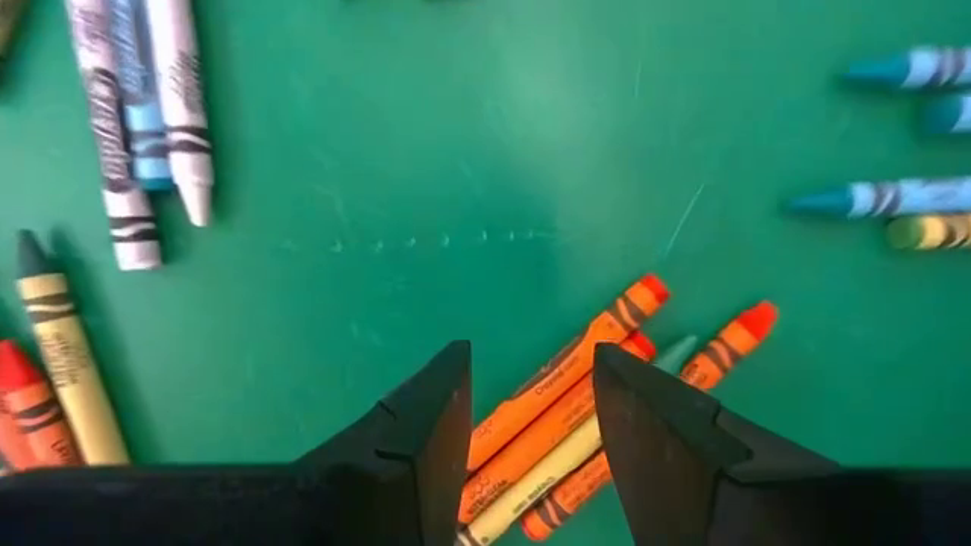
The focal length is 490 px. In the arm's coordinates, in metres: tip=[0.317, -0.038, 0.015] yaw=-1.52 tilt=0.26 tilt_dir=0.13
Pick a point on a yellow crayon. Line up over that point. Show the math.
Yellow crayon: at (41, 282)
Where the gripper would land: (529, 341)
Offset right in the image ≈ -0.123 m
Offset up in the image ≈ 0.017 m
Image right, in the arm's axes = (cos(yaw), sin(yaw)) = (cos(-1.52), sin(-1.52)) = (0.051, -0.999)
Image up, in the arm's axes = (-sin(yaw), cos(yaw)) = (0.999, 0.051)
Move = offset right · image right + offset up · image up = -0.123 · (0.051, -0.999) + 0.017 · (0.999, 0.051) = (0.011, 0.124) m
New position = tip + move = (0.317, -0.038) + (0.011, 0.124) = (0.328, 0.086) m
Distance to move = √(0.011² + 0.124²) = 0.124 m
Lined up before moving (within 0.02 m)? 0.124 ≥ 0.02, so no
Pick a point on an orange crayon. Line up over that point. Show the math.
Orange crayon: at (32, 404)
Where the gripper would land: (529, 341)
Offset right in the image ≈ -0.130 m
Offset up in the image ≈ -0.015 m
Image right, in the arm's axes = (cos(yaw), sin(yaw)) = (cos(-1.52), sin(-1.52)) = (0.051, -0.999)
Image up, in the arm's axes = (-sin(yaw), cos(yaw)) = (0.999, 0.051)
Move = offset right · image right + offset up · image up = -0.130 · (0.051, -0.999) + (-0.015) · (0.999, 0.051) = (-0.022, 0.129) m
New position = tip + move = (0.317, -0.038) + (-0.022, 0.129) = (0.295, 0.091) m
Distance to move = √((-0.022)² + 0.129²) = 0.131 m
Lined up before moving (within 0.02 m)? 0.131 ≥ 0.02, so no
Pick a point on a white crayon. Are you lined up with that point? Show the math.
White crayon: at (193, 122)
Where the gripper would land: (529, 341)
Offset right in the image ≈ -0.082 m
Offset up in the image ≈ 0.056 m
Image right, in the arm's axes = (cos(yaw), sin(yaw)) = (cos(-1.52), sin(-1.52)) = (0.051, -0.999)
Image up, in the arm's axes = (-sin(yaw), cos(yaw)) = (0.999, 0.051)
Move = offset right · image right + offset up · image up = -0.082 · (0.051, -0.999) + 0.056 · (0.999, 0.051) = (0.052, 0.085) m
New position = tip + move = (0.317, -0.038) + (0.052, 0.085) = (0.369, 0.047) m
Distance to move = √(0.052² + 0.085²) = 0.100 m
Lined up (within 0.02 m)? 0.100 ≥ 0.02, so no
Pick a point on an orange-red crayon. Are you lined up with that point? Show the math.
Orange-red crayon: at (634, 305)
Where the gripper would land: (529, 341)
Offset right in the image ≈ 0.027 m
Offset up in the image ≈ 0.011 m
Image right, in the arm's axes = (cos(yaw), sin(yaw)) = (cos(-1.52), sin(-1.52)) = (0.051, -0.999)
Image up, in the arm's axes = (-sin(yaw), cos(yaw)) = (0.999, 0.051)
Move = offset right · image right + offset up · image up = 0.027 · (0.051, -0.999) + 0.011 · (0.999, 0.051) = (0.012, -0.026) m
New position = tip + move = (0.317, -0.038) + (0.012, -0.026) = (0.329, -0.064) m
Distance to move = √(0.012² + (-0.026)²) = 0.029 m
Lined up (within 0.02 m)? 0.029 ≥ 0.02, so no
